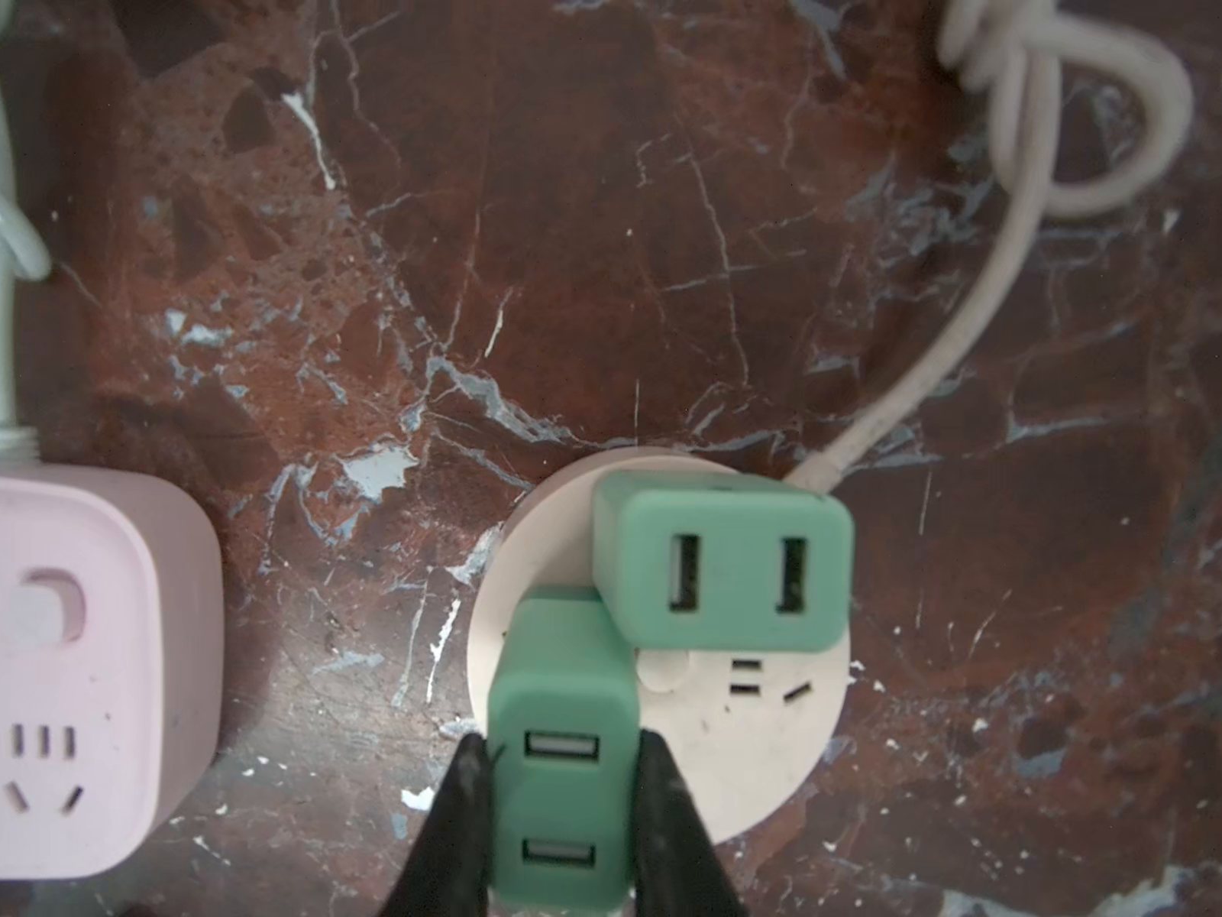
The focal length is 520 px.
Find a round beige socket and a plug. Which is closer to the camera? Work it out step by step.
Round beige socket: at (743, 711), depth ≈ 13.5 cm
Plug: at (565, 695), depth ≈ 8.4 cm
Compare the depths: 8.4 < 13.5
Answer: plug
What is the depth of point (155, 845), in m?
0.164
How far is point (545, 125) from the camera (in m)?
0.150
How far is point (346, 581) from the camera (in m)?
0.159
